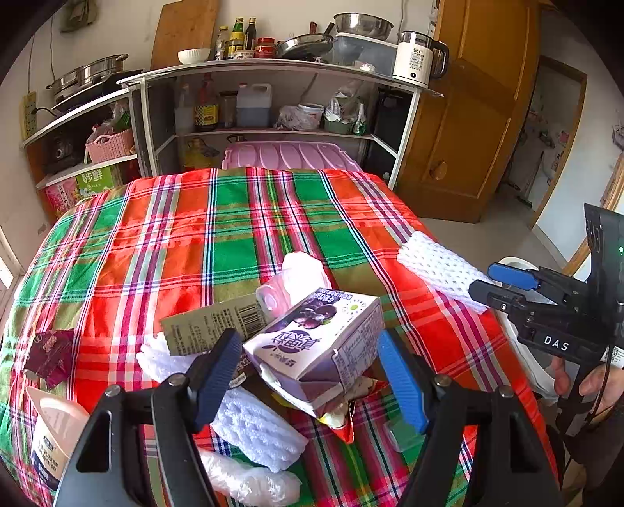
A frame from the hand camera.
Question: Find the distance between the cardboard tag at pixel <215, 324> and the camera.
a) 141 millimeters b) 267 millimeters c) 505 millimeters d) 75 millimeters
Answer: a)

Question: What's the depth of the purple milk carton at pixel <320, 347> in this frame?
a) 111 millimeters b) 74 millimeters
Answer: a)

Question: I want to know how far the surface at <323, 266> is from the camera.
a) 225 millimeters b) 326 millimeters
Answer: a)

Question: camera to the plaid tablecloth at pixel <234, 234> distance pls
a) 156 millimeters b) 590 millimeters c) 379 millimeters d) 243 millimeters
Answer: d)

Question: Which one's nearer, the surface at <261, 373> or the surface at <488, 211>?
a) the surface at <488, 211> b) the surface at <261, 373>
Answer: b)

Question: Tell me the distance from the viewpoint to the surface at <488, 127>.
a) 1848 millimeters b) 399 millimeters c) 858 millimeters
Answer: c)

